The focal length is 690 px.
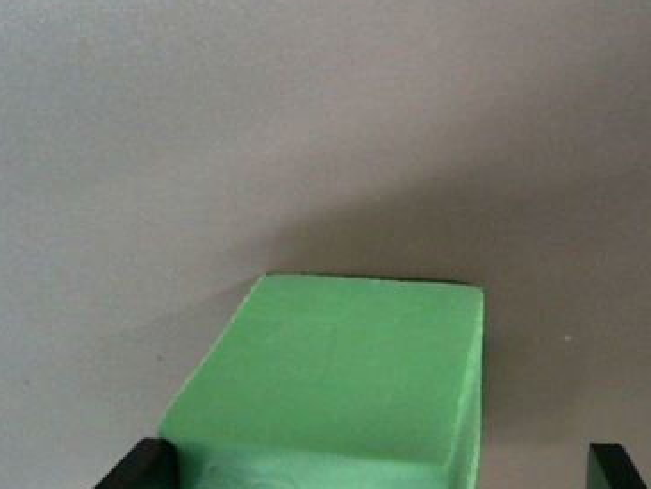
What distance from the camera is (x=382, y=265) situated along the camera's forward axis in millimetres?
181

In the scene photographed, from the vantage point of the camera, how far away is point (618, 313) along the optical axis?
179mm

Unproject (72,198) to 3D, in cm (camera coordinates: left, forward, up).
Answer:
(6.2, 18.2, 1.2)

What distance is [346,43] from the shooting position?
0.15 m

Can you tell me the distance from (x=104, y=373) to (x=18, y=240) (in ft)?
0.15

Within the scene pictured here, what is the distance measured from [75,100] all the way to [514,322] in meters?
0.12

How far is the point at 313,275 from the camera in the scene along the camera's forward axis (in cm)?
18.4

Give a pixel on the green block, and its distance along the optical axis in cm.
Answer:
[334,459], 13.4 cm

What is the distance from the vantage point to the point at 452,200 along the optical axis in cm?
16.9

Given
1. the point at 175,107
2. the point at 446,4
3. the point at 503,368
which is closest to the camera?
the point at 446,4

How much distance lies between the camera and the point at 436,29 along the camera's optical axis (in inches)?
5.84

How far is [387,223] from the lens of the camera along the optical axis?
174 millimetres

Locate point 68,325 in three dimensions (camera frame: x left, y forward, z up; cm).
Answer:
(6.9, 20.3, -2.2)

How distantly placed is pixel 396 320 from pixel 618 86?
0.246ft

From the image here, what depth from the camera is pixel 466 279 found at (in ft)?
0.59

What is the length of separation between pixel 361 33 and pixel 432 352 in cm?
7.3

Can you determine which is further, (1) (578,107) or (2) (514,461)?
(2) (514,461)

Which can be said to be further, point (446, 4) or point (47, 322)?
point (47, 322)
